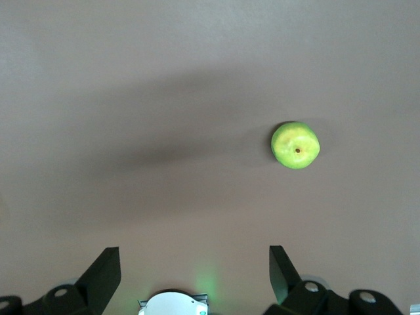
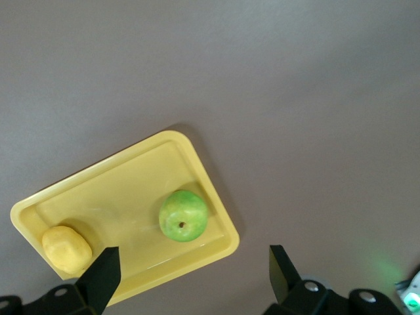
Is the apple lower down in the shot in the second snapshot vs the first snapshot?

yes

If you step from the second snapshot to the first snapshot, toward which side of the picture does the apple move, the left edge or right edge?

right edge

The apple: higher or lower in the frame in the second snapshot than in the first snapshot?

lower

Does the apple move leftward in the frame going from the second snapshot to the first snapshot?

no

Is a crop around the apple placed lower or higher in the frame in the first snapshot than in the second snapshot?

higher

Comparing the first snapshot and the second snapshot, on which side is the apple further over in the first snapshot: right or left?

right

